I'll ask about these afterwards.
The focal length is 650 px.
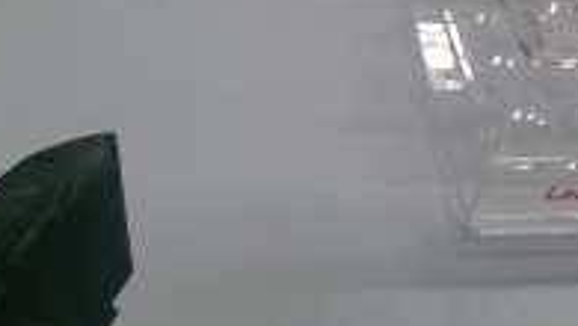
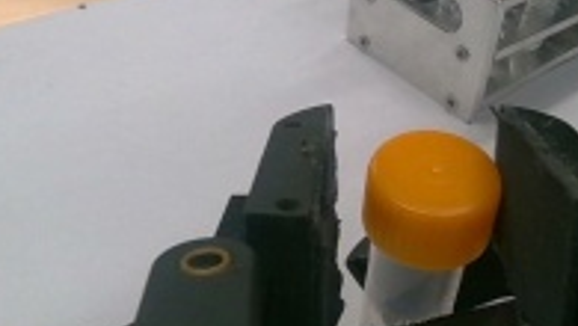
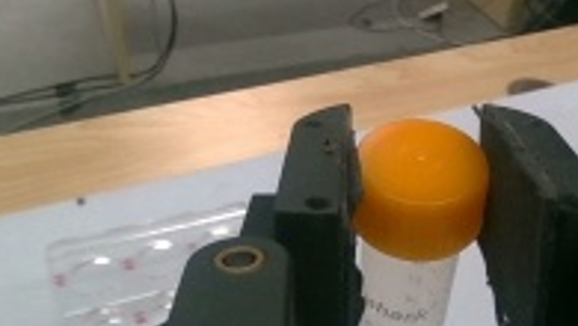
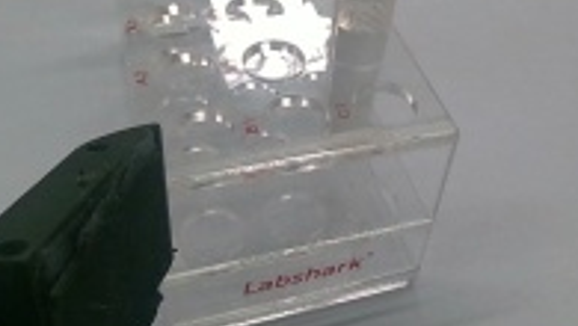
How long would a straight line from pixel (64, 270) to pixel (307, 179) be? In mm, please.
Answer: 95 millimeters
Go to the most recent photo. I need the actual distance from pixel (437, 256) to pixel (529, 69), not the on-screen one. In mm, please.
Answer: 120 millimeters
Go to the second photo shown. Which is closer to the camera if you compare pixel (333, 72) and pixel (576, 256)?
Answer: pixel (576, 256)
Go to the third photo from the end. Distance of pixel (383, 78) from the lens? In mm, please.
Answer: 363 millimeters
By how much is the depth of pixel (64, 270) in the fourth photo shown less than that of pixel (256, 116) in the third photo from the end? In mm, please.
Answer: 264 millimeters
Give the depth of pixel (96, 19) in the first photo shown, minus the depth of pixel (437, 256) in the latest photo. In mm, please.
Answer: 48 millimeters
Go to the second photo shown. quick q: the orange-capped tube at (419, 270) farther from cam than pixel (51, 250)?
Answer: nope
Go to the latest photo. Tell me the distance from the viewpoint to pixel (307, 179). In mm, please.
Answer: 161 millimeters
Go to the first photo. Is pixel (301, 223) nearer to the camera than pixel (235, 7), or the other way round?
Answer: pixel (301, 223)
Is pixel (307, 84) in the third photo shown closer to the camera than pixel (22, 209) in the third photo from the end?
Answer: nope
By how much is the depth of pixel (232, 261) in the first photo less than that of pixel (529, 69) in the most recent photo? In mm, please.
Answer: 101 millimeters
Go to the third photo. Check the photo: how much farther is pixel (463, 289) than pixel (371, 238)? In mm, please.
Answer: 227 millimeters
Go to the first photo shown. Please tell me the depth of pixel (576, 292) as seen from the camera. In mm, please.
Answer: 185 millimeters
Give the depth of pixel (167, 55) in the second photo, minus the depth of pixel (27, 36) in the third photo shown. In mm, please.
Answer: -1474 millimeters
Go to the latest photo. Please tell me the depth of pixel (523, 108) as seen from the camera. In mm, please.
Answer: 274 millimeters
